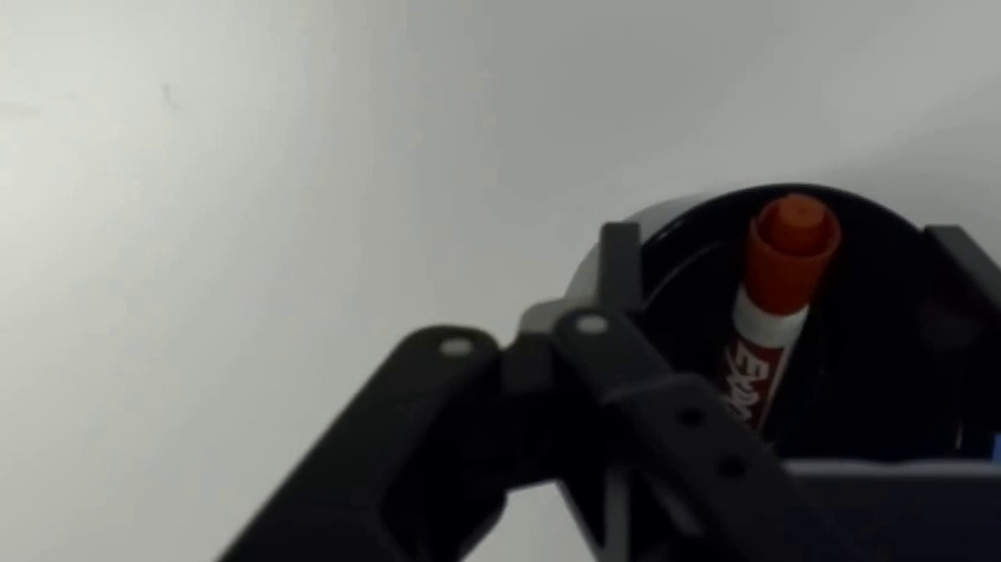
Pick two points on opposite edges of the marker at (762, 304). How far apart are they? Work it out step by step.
Real size ~ 1.6 cm
Edge pixels: (737, 294), (802, 321)
Size in pixels = sqrt((802 - 737)**2 + (321 - 294)**2) = 70 px
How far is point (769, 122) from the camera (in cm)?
29.2
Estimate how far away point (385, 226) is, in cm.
27.5
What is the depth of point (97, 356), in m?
0.26
